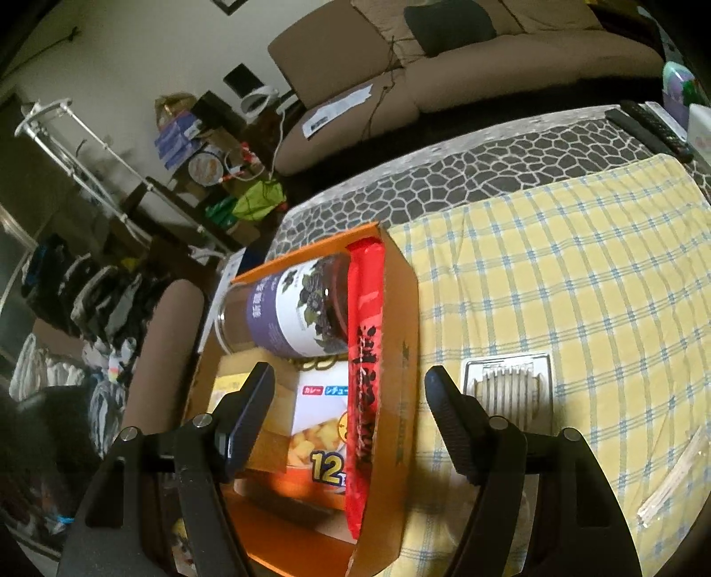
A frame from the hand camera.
How far away from the viewer does the jar near <289, 311> sit in m? -> 0.229 m.
Work out how far the curry box near <320, 426> is from the camera's viewpoint. Give it in m. -> Maybe 0.229 m.
Which is closer to where the photo was taken from, the orange cardboard box near <400, 364> or the desk near <445, 178>? -> Looks like the orange cardboard box.
